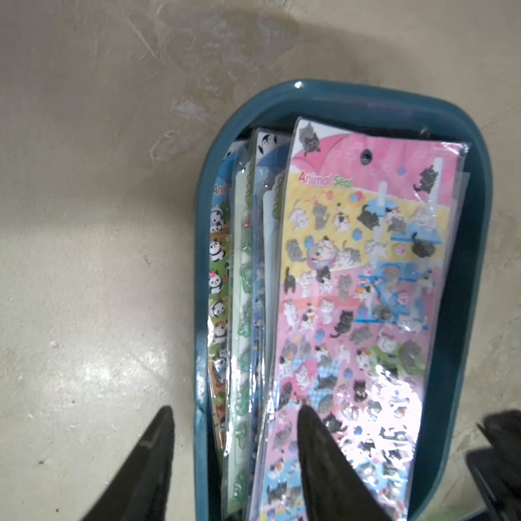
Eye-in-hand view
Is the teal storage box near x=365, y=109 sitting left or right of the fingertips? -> right
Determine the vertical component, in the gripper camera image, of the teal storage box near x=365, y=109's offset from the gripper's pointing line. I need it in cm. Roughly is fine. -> up: 8
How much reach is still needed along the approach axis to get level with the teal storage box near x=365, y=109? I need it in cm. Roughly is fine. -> 9
